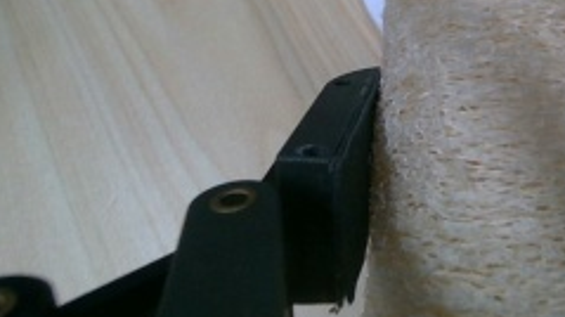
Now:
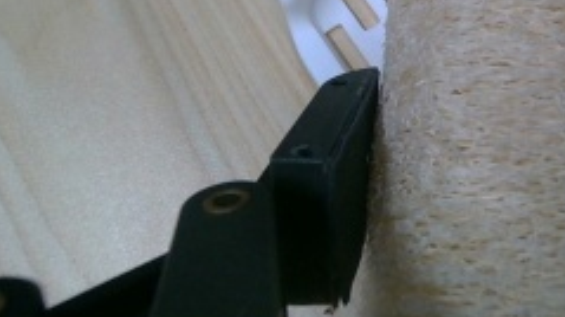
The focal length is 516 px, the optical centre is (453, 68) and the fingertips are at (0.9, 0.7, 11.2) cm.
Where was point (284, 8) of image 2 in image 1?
out of view
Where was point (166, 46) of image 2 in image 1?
[266, 2]
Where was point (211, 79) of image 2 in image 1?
[300, 26]
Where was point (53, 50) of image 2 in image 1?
[184, 6]
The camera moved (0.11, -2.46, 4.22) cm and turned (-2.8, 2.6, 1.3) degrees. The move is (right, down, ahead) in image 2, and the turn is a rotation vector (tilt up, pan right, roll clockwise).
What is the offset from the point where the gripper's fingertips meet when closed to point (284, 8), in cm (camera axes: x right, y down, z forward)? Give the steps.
Match in image 1: out of view, so can't triangulate
Depth by eye ~ 12.8 cm
Right of the camera = (x - centre x) * depth / focal length = (284 - 453) * 12.8 / 516 = -4.2 cm
Down from the camera = (y - centre y) * depth / focal length = (8 - 68) * 12.8 / 516 = -1.5 cm
From the fingertips = (right, down, depth) - fingertips = (-4.2, -1.5, 12.8) - (0.9, 0.7, 11.2) = (-5.1, -2.2, 1.6) cm
If I closed now, would that point be between the fingertips? no
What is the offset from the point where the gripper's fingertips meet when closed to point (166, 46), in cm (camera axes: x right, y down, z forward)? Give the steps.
Match in image 1: (266, 2)
Lens distortion: small
With the camera's turn undone = (266, 2) rotated by (2.8, -2.6, -1.3) degrees = (236, -21)
Shift in x = 236 - 166 = 70 px
Pixels from centre = 236 - 453 = -217 px
Depth = (focal length * move right - pixels from centre * move ahead) / shift = (516 * 0.11 - (-217) * 4.22) / 70 = (56.76 - (-915.74)) / 70 = 972.5 / 70 = 13.9 cm
Right of the camera = (x - centre x) * depth / focal length = (166 - 453) * 13.9 / 516 = -7.7 cm
Down from the camera = (y - centre y) * depth / focal length = (46 - 68) * 13.9 / 516 = -0.6 cm
From the fingertips = (right, down, depth) - fingertips = (-7.7, -0.6, 13.9) - (0.9, 0.7, 11.2) = (-8.6, -1.3, 2.7) cm
If I closed now, would that point be between the fingertips? no
